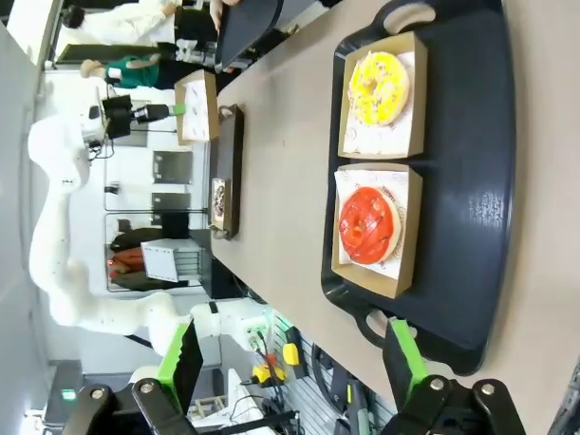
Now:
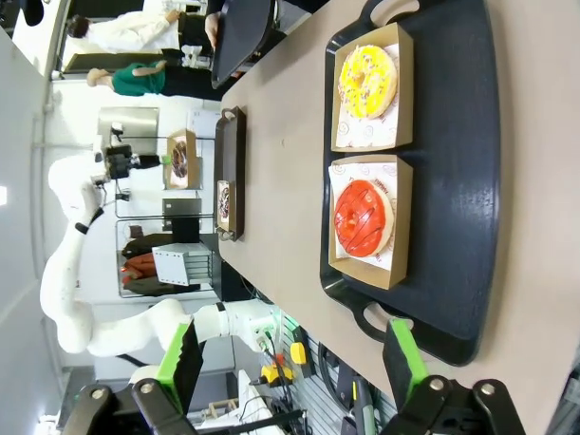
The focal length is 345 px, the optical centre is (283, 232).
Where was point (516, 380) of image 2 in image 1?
[519, 386]
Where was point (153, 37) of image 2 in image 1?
[148, 30]
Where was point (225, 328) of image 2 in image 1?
[217, 327]
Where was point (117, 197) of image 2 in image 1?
[106, 189]
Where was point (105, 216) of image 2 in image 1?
[94, 207]
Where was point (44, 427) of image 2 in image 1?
[30, 422]
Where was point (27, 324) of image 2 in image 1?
[13, 317]
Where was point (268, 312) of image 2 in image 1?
[260, 312]
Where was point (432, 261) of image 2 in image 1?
[439, 271]
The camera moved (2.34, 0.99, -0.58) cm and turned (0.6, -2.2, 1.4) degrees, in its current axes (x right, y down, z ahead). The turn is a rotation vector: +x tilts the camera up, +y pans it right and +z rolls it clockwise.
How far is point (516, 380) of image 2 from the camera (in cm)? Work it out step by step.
Same point in image 1: (519, 386)
Lens distortion: too large to triangulate
Estimated depth ~ 24.2 cm
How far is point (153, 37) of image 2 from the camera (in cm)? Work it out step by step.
Same point in image 1: (148, 30)
Lens distortion: too large to triangulate
Estimated depth ~ 195.6 cm
